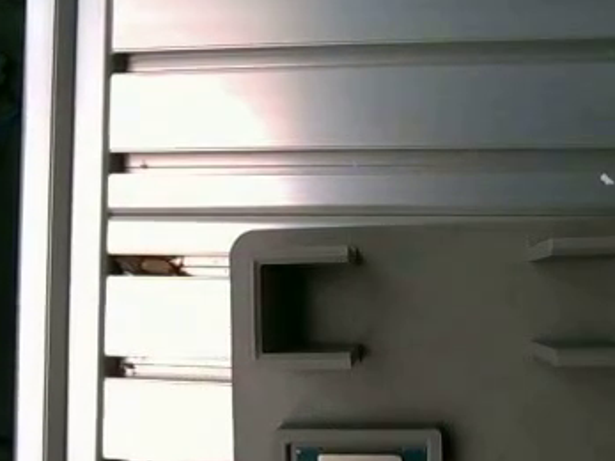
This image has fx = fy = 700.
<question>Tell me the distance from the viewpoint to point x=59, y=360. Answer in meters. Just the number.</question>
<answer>0.28</answer>
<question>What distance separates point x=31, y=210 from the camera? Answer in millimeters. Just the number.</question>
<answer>280</answer>
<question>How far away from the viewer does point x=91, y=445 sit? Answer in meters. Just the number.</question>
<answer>0.27</answer>
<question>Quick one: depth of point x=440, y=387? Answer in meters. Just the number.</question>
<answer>0.25</answer>
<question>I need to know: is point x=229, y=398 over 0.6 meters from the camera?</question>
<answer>No.</answer>
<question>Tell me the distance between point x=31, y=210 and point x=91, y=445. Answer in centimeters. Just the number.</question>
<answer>10</answer>
